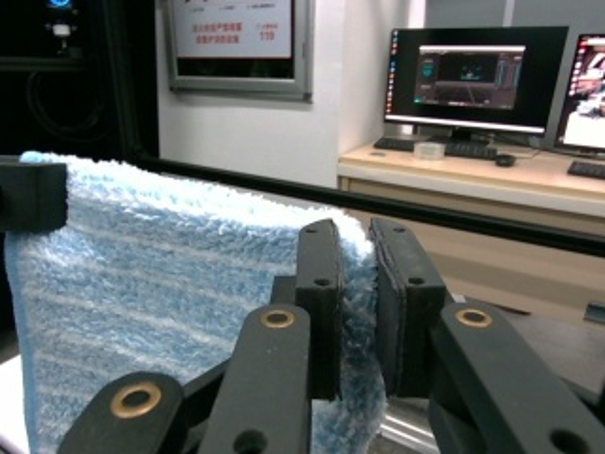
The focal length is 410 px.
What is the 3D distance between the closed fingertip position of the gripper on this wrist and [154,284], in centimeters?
7.2

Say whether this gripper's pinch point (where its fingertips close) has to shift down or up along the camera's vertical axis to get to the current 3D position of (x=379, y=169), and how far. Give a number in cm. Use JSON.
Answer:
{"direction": "up", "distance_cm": 19.2}

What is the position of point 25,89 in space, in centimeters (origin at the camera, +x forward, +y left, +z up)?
(131.4, 87.0, 43.2)

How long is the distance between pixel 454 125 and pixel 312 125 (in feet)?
1.91

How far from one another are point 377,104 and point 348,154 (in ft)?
1.04

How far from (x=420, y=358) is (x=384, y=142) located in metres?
1.54

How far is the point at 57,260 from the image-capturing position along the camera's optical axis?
15.1cm

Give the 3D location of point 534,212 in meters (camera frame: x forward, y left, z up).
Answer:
(1.134, -0.655, 0.040)

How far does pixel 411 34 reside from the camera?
155.3 centimetres

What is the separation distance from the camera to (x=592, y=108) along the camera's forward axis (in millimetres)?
1285

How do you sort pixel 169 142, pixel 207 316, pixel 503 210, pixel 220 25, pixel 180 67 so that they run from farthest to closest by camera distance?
pixel 169 142
pixel 180 67
pixel 220 25
pixel 503 210
pixel 207 316

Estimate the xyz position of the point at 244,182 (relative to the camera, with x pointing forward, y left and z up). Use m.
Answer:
(1.250, 0.172, 0.134)

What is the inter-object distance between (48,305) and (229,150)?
1.50 metres

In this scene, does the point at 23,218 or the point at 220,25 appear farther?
the point at 220,25

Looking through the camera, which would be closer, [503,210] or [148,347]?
[148,347]

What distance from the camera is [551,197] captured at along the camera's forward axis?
1091 millimetres

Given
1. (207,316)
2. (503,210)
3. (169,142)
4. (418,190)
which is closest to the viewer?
(207,316)

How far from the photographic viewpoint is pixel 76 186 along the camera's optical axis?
14.9 centimetres

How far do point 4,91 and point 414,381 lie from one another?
157.0cm

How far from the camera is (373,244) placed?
10.7 cm

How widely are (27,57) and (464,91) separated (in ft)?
4.80

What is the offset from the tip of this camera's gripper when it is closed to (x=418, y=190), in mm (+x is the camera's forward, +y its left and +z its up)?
(1170, -354, 123)

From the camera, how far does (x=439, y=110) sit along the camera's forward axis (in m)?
1.58

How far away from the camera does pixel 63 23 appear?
1.31 meters

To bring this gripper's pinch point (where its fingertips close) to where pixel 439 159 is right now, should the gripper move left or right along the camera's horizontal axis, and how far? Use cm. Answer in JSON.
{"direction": "right", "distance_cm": 45.0}

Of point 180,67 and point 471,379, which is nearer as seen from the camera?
point 471,379

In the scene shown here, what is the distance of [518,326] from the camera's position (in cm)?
172.9
